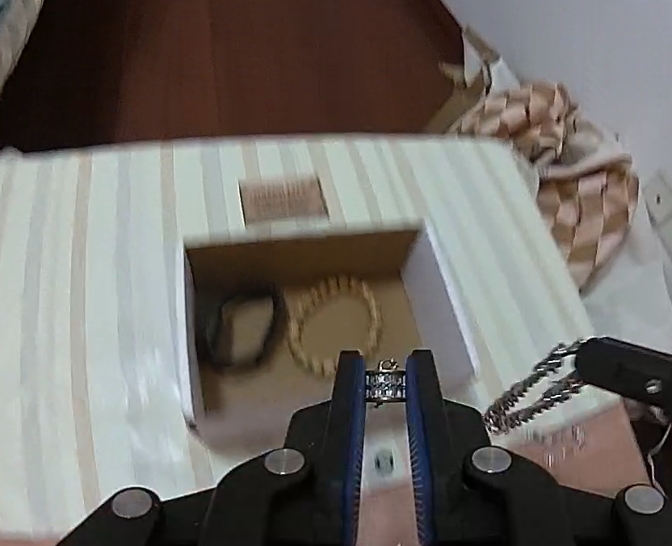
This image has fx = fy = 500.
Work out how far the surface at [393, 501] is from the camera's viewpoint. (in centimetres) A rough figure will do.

~32 centimetres.

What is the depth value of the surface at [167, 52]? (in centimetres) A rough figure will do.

~120 centimetres.

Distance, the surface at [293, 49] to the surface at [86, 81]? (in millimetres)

~576 millimetres.

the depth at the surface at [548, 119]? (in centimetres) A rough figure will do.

~82 centimetres.

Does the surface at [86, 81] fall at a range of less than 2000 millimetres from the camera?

Yes.

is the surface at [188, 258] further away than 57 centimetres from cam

No.

